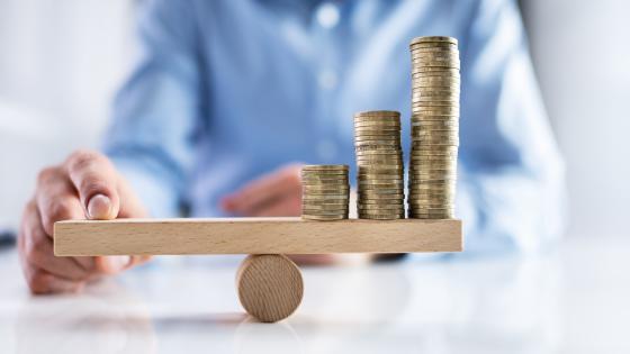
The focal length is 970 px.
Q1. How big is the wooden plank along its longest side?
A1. In real life, the wooden plank is about 199mm long.

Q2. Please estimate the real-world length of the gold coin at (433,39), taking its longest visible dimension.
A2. At full length, the gold coin at (433,39) measures close to 22mm.

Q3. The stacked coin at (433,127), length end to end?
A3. The span of the stacked coin at (433,127) along its longest direction is 89mm.

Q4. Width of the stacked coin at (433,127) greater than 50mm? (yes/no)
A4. no

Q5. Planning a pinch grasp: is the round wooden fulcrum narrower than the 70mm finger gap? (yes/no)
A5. yes

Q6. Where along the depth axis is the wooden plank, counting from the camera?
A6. The camera is separated from the wooden plank by 479mm.

